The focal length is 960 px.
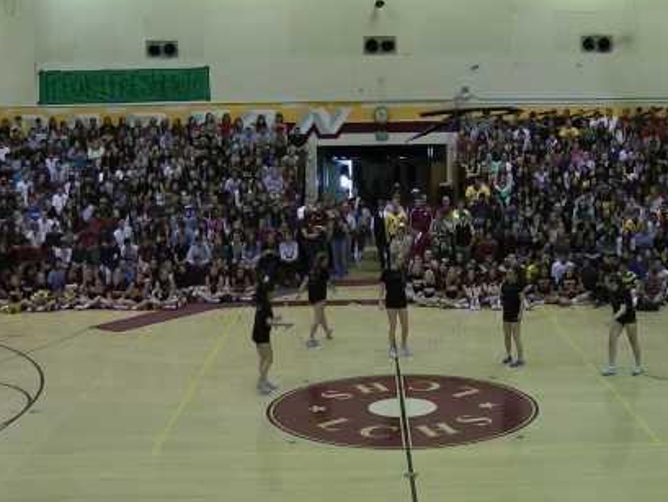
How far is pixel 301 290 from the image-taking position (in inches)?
803

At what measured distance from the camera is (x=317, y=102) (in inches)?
1120

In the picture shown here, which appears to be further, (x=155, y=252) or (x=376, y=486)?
(x=155, y=252)

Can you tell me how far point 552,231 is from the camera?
21.3 meters

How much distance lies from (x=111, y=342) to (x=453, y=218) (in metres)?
8.58

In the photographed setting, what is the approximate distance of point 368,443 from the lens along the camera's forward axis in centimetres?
1069

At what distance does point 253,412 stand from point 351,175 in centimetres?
1784

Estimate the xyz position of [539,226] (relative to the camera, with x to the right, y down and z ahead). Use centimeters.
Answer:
(473, -56, 2192)

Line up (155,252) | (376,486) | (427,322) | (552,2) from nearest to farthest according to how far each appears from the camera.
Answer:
1. (376,486)
2. (427,322)
3. (155,252)
4. (552,2)

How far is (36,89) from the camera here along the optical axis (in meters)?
28.5

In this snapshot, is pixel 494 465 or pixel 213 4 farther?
pixel 213 4

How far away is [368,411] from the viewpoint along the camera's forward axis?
12042 millimetres

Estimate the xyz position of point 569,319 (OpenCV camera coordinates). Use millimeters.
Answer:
(4416, 1288, 17951)

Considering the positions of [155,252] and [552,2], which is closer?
[155,252]

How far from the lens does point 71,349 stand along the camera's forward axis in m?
16.3

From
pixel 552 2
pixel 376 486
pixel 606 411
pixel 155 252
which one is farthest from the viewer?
pixel 552 2

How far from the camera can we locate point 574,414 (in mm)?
11635

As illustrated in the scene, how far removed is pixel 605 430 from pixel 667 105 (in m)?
19.7

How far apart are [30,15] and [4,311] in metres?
11.9

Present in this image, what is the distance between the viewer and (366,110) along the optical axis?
28.5 metres

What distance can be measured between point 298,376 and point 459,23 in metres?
17.2

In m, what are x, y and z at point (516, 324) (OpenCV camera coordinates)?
(2.67, 1.07, 13.98)

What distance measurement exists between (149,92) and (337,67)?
5.60 m
